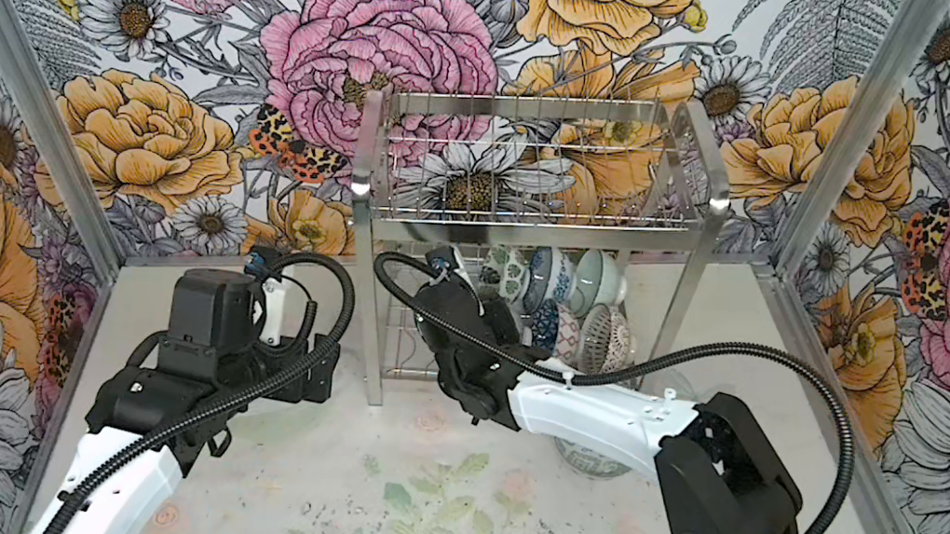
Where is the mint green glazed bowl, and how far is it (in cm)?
(598, 279), 105.2 cm
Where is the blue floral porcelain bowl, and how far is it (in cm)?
(563, 269), 105.4 cm
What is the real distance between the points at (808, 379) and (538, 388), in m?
0.224
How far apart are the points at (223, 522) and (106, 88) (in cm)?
62.9
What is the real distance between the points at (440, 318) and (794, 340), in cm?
72.9
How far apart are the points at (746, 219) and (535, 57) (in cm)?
50.4
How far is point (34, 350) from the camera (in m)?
1.031
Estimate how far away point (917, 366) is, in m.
0.961
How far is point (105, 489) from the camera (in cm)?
47.2
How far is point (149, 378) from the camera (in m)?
0.534
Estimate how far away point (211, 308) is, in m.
0.555
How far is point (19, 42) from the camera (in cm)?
93.3
